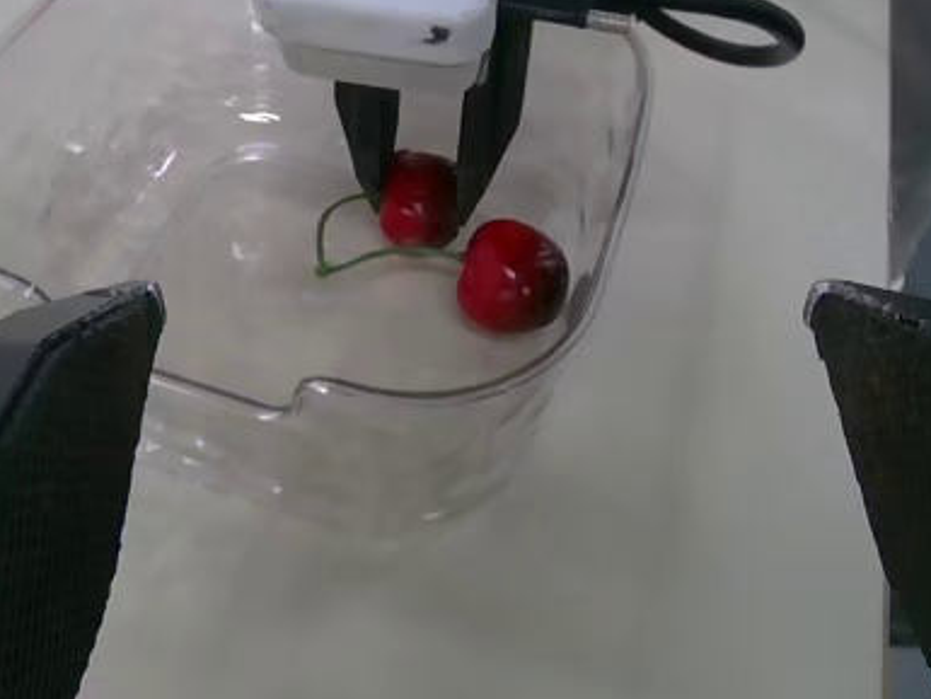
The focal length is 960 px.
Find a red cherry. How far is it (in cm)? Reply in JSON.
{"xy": [513, 279], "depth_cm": 25.2}
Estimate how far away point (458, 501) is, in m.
0.233
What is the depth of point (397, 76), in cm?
18.1
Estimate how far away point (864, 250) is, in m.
0.303
